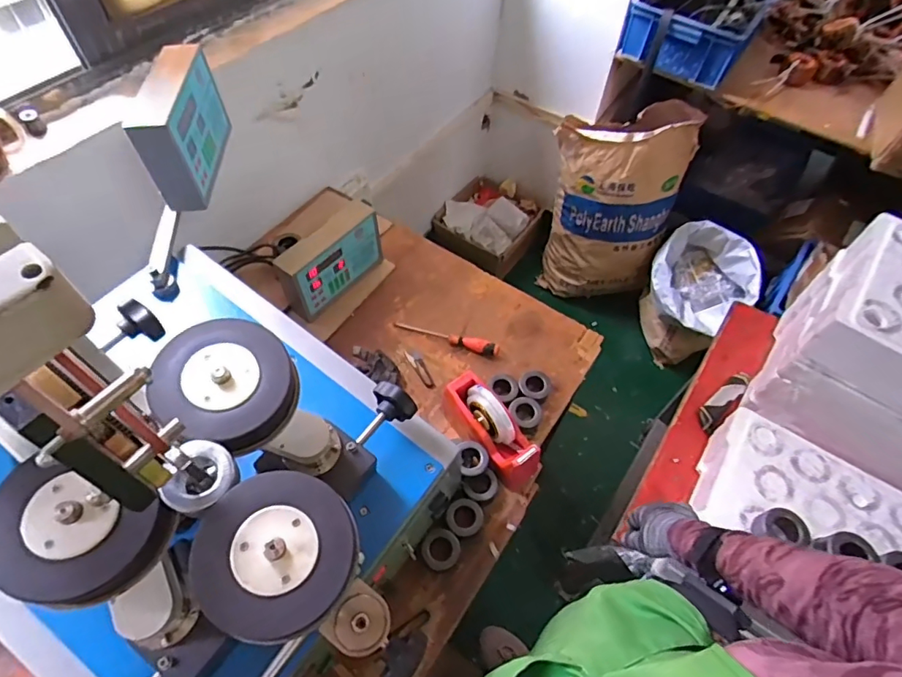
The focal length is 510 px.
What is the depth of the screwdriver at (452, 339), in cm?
105.1
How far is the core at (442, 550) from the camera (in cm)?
82.9
